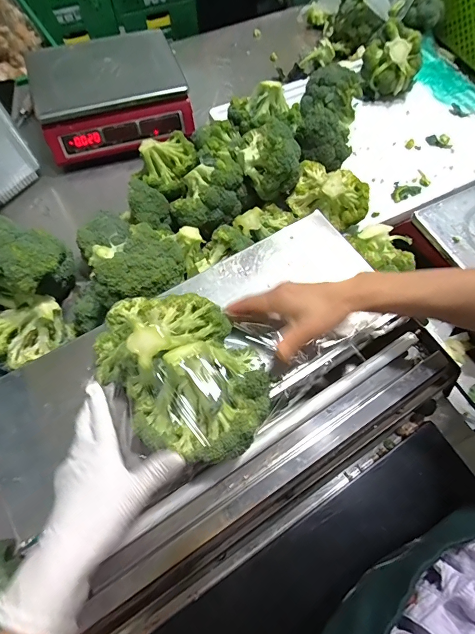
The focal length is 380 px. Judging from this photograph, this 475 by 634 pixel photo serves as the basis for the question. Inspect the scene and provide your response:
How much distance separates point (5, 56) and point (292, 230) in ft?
3.07

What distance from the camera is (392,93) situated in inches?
31.42

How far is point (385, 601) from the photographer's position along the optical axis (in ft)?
0.87

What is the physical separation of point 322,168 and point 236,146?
0.16 m

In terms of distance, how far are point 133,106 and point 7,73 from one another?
0.42 meters

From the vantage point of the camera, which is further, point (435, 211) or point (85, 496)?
point (435, 211)

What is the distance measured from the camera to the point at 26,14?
3.375 ft

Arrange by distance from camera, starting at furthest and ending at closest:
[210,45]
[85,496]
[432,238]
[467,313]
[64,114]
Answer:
[210,45] > [64,114] > [432,238] > [467,313] > [85,496]

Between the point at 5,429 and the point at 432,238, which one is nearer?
the point at 5,429

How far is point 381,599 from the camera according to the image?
0.27m

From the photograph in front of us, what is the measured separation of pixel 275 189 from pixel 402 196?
0.26 meters

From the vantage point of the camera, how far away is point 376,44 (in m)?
0.77

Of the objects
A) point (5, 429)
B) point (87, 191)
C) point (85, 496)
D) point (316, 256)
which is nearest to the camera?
point (85, 496)

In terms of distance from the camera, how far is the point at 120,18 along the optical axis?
5.362ft

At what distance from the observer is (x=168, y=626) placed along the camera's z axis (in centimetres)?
37.6

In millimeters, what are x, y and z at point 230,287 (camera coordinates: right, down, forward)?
(-9, -36, 471)

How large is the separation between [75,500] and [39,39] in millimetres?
1208

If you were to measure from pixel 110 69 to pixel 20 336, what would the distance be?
22.22 inches

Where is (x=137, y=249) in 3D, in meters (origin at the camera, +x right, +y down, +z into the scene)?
(-0.123, -0.083, 0.460)

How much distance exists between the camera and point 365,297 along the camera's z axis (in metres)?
0.37

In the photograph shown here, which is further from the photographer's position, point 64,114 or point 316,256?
point 64,114

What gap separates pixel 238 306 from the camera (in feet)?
1.31

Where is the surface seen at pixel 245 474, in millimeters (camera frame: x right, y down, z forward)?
(8, 166, 397)
